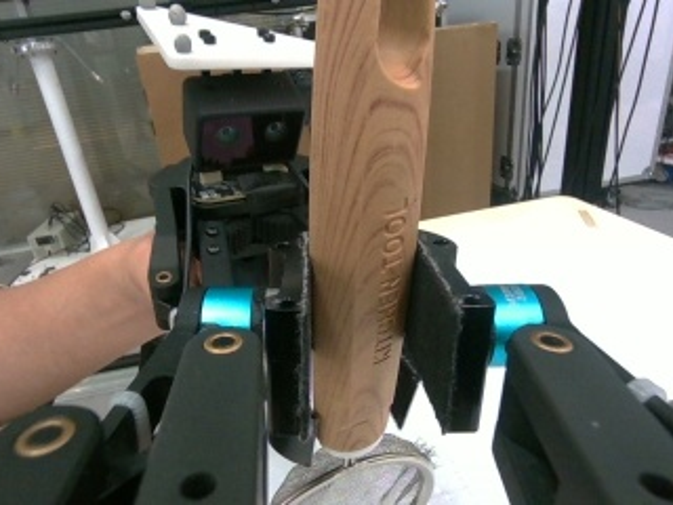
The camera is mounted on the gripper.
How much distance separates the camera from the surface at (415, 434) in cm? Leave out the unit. 31.4
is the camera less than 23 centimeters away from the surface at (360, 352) Yes
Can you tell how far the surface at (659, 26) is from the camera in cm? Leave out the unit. 222.0
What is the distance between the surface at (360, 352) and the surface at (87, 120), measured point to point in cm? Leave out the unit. 271.7
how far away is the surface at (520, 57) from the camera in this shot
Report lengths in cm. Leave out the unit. 199.2
